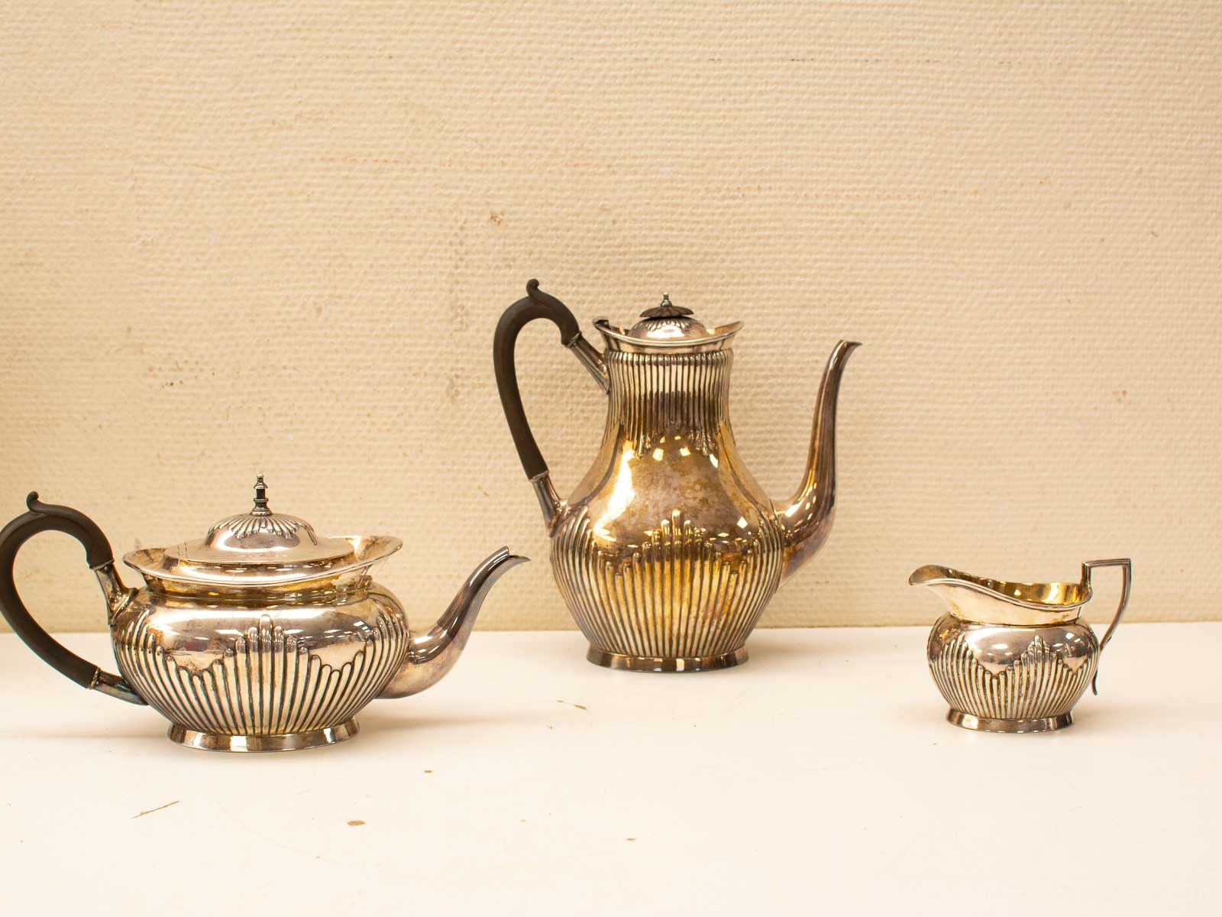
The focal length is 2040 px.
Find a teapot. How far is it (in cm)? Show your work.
Location: (669, 493)
Edge pixels: (537, 280), (716, 665)
Size in the image = sqrt((716 - 537)**2 + (665 - 280)**2) = 425 px
Actual size ~ 25.1 cm
Distance = focal length * actual size / size in the image = 2040 * 25.1 / 425 = 120.5 cm
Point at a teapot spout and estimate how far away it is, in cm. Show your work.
Location: (816, 476)
Edge pixels: (782, 581), (843, 341)
Size in the image = sqrt((843 - 782)**2 + (581 - 341)**2) = 248 px
Actual size ~ 15.1 cm
Distance = focal length * actual size / size in the image = 2040 * 15.1 / 248 = 124.2 cm
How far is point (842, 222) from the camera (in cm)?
132.0
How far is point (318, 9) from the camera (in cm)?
128.7
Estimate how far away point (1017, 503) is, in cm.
135.3
